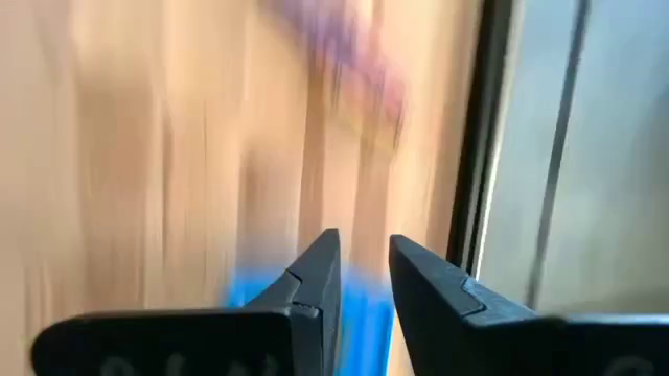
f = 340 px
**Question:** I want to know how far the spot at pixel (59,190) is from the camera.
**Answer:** About 191 mm.

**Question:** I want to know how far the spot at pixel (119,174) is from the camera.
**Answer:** About 201 mm.

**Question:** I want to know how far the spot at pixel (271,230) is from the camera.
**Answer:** About 243 mm.

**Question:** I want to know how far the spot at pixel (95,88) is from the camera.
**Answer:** About 190 mm.

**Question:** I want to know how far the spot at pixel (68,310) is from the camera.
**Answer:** About 203 mm.

